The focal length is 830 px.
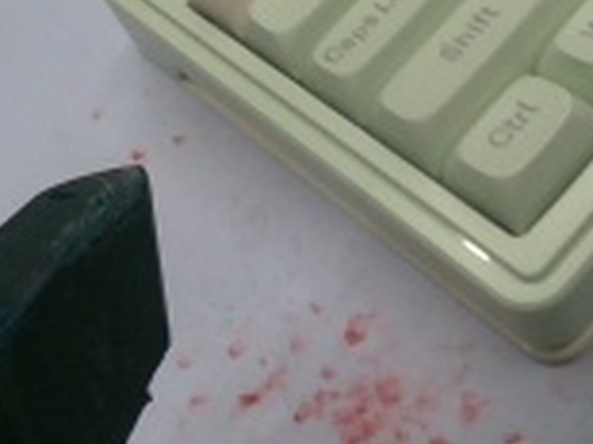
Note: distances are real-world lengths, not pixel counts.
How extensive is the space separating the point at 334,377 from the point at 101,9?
14.6 cm

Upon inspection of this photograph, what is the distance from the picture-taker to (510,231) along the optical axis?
0.127 meters

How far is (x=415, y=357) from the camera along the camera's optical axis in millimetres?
147

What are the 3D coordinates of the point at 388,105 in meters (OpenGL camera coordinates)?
(0.016, 0.019, -0.138)

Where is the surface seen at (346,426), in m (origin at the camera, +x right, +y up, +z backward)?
(0.009, -0.037, -0.147)

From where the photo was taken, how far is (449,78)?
0.440ft

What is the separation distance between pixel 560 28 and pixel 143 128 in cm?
11.5

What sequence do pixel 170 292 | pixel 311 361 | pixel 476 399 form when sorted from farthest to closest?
1. pixel 170 292
2. pixel 311 361
3. pixel 476 399

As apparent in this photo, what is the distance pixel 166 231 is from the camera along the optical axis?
0.194 m

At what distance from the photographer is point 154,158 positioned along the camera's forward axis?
208 mm

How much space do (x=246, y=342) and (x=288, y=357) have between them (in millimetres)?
11

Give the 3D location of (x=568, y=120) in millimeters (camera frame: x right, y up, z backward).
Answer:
(41, 15, -121)

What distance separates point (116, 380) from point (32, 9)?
0.666 feet

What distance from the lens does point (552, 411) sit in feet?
0.425

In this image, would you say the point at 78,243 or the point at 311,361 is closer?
the point at 78,243

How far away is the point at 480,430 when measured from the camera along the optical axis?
5.29 inches

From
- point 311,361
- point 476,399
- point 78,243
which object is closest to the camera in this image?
point 78,243

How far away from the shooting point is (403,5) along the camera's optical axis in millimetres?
147

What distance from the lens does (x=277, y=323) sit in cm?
16.6

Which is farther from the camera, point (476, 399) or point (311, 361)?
point (311, 361)

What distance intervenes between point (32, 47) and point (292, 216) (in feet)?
0.394

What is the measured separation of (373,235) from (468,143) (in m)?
0.041

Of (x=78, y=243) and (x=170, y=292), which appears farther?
(x=170, y=292)
